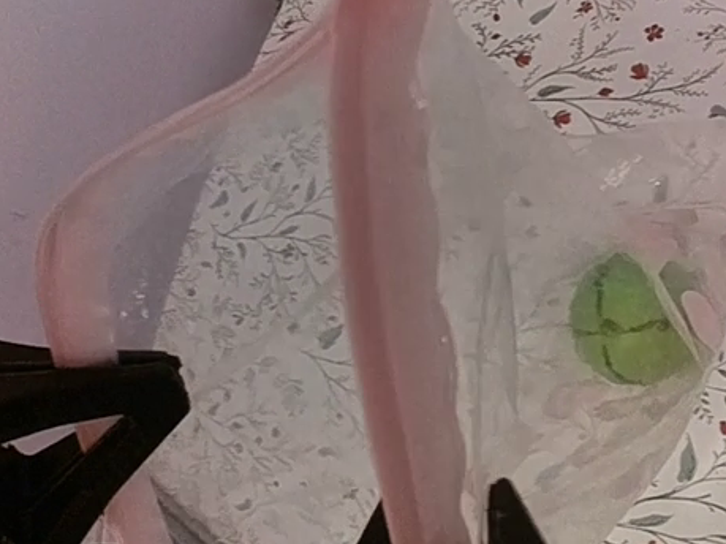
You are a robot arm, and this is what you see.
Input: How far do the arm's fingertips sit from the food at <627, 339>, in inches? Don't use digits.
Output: Ten inches
